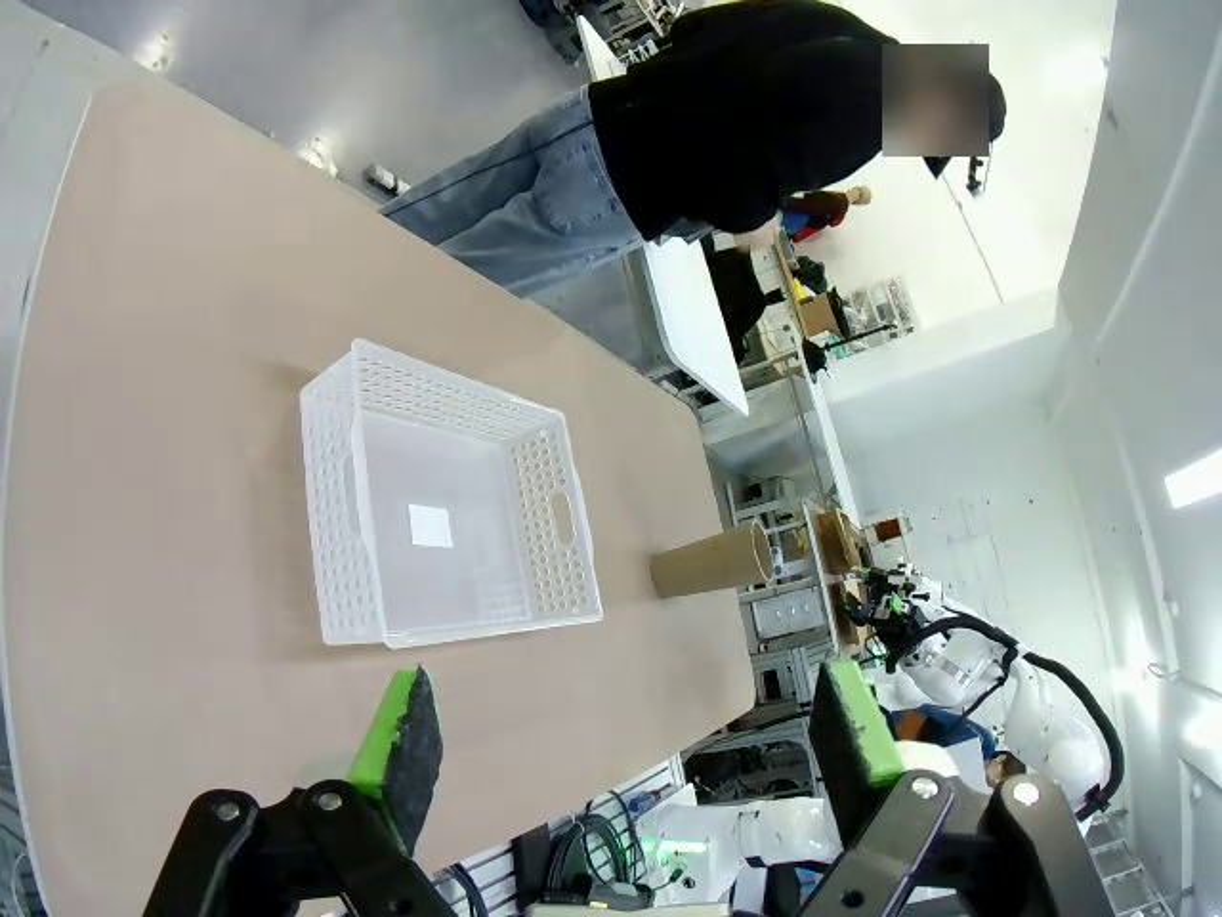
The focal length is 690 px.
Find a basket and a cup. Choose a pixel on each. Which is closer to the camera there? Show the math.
Basket: pixel (449, 497), depth ≈ 61.7 cm
Cup: pixel (711, 562), depth ≈ 93.8 cm
Compare the depths: 61.7 < 93.8
Closer to the camera: basket
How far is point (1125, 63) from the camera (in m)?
2.167
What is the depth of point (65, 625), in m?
0.283
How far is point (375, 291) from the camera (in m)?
0.599
